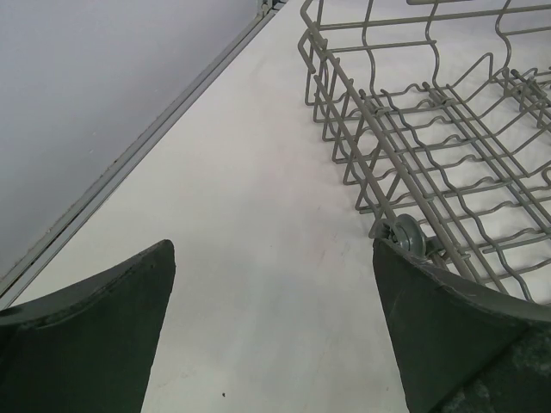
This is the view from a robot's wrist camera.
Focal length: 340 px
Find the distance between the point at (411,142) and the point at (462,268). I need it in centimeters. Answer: 21.1
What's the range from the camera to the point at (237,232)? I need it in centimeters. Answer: 28.3
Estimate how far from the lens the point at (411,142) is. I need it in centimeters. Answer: 34.8
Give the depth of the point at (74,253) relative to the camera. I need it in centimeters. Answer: 26.9
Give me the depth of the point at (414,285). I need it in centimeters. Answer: 10.5
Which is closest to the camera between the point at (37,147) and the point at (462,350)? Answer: point at (462,350)
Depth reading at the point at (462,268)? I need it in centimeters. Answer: 16.7
